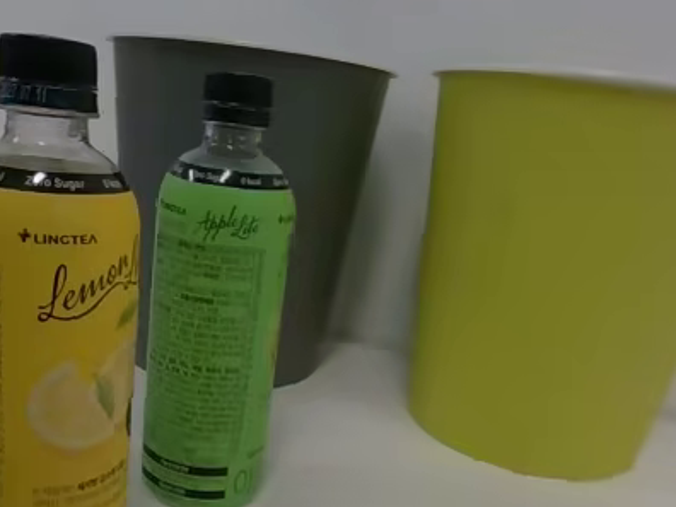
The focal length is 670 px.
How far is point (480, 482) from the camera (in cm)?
40.1
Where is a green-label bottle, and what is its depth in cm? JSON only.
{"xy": [214, 301], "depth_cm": 29.5}
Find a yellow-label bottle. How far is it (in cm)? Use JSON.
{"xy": [43, 343], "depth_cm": 21.1}
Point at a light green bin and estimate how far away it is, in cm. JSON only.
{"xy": [548, 284], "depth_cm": 36.9}
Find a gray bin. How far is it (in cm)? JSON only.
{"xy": [308, 209], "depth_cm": 44.2}
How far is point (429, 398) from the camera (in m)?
0.451
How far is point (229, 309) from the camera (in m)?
0.297
